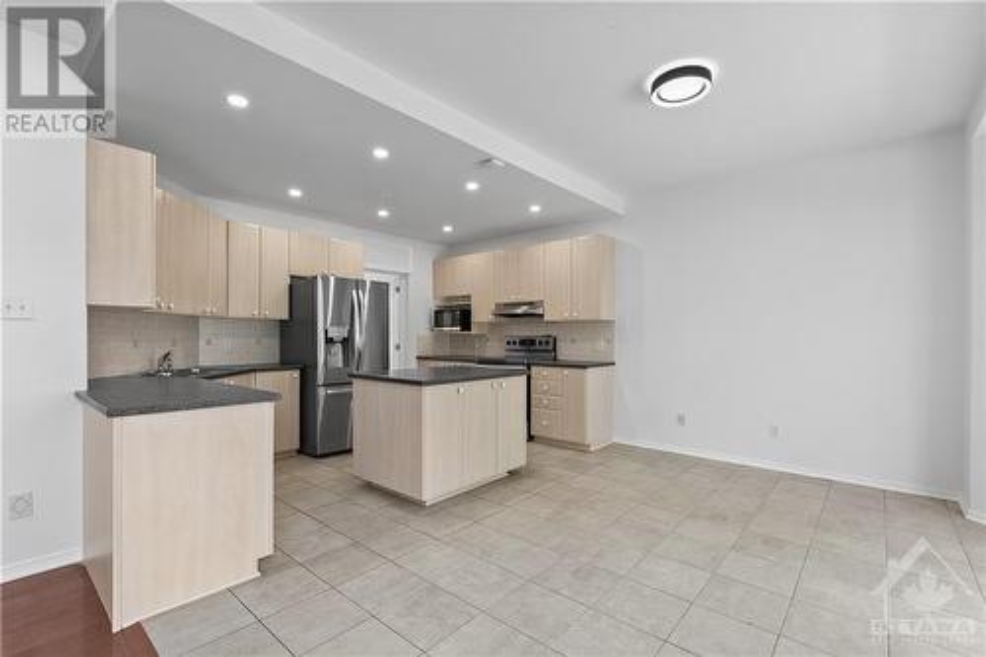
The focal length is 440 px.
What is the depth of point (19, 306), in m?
2.197
